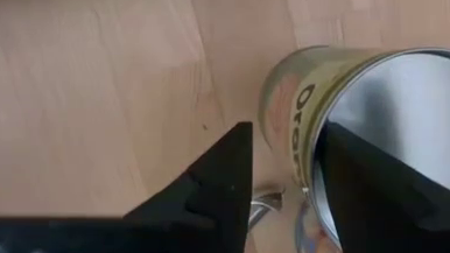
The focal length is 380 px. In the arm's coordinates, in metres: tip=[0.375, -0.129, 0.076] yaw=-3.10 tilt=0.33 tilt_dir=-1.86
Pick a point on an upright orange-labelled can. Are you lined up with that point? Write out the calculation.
Upright orange-labelled can: at (422, 140)
Spot straight below the gripper: (286, 136)
Error right in the picture ≈ 0.040 m
Error up in the picture ≈ -0.001 m
Picture right, in the arm's axes = (cos(yaw), sin(yaw)) = (cos(-3.10), sin(-3.10)) = (-0.999, -0.042)
Picture up, in the arm's axes = (-sin(yaw), cos(yaw)) = (0.042, -0.999)
Move = error right * picture right + error up * picture up = 0.040 * (-0.999, -0.042) + (-0.001) * (0.042, -0.999) = (-0.040, -0.001) m
Target = tip + move = (0.375, -0.129) + (-0.040, -0.001) = (0.335, -0.130) m
Length of the move = sqrt((-0.040)^2 + (-0.001)^2) = 0.040 m
Lined up (within 0.02 m)? 0.040 >= 0.02, so no
